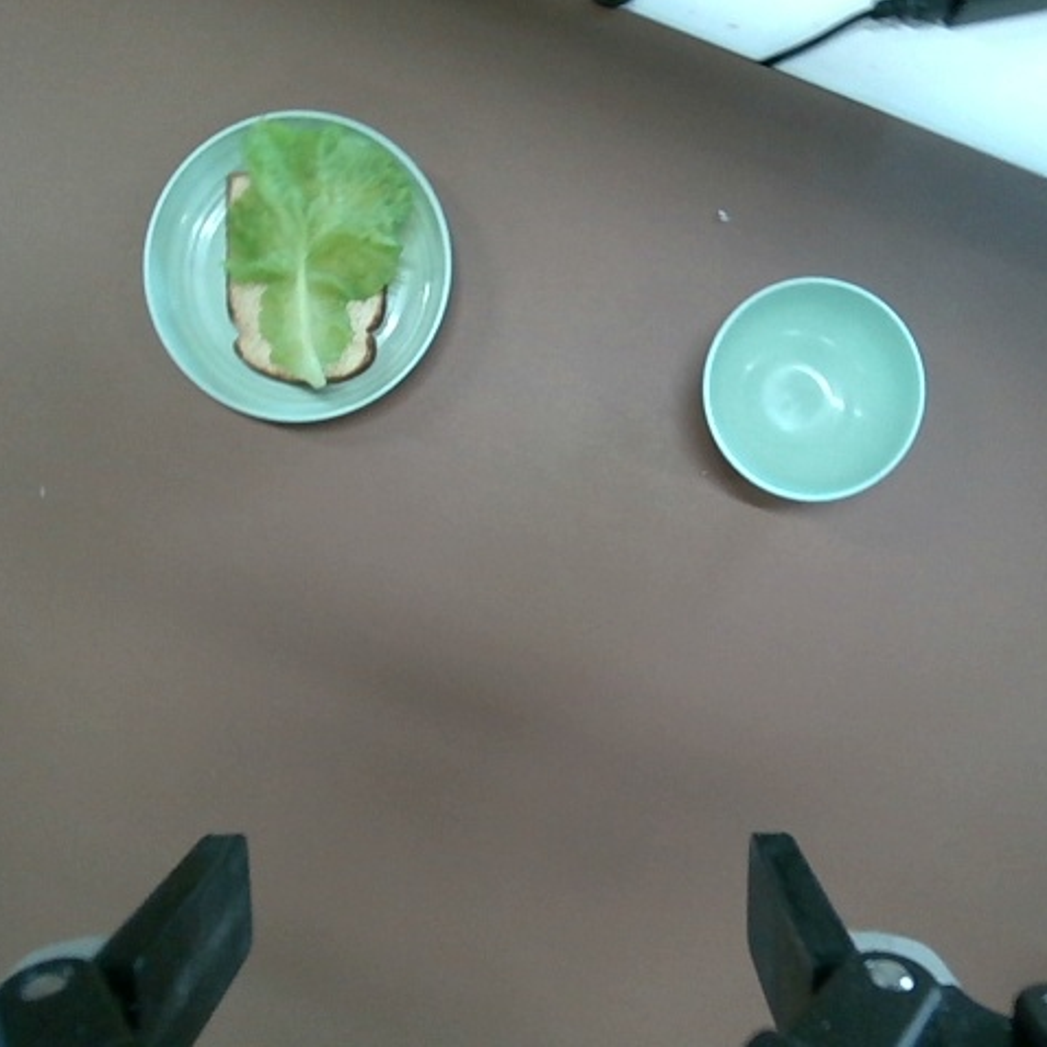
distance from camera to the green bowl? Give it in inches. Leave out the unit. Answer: 21.6
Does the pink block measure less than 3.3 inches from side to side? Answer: not visible
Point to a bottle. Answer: no bottle in view
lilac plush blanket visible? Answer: no
